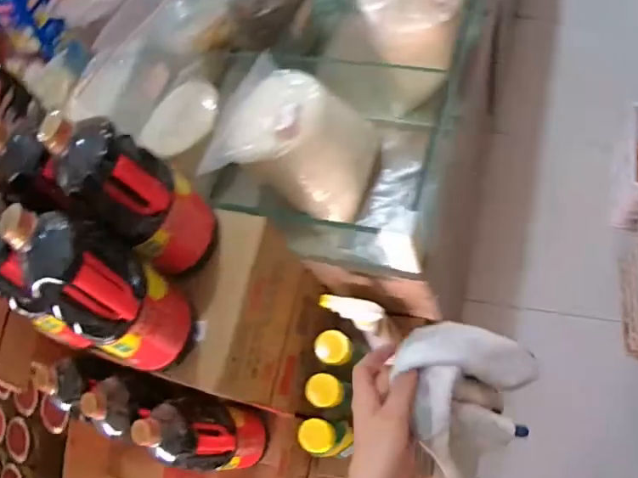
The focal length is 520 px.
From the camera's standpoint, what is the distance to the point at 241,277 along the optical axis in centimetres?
68.1

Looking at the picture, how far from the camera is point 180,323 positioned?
63.0 centimetres

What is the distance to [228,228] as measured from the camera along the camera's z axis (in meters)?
0.698

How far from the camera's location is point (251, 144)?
773 mm

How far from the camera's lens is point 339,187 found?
31.84 inches

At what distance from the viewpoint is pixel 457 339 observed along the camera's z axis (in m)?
0.441

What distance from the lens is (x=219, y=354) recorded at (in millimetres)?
647

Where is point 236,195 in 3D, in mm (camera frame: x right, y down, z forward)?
(-156, -76, 958)

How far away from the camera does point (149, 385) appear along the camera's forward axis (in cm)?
81.2

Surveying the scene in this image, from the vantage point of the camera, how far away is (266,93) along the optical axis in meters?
0.801

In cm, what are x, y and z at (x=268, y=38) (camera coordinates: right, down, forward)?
(-11.0, -34.9, 89.3)
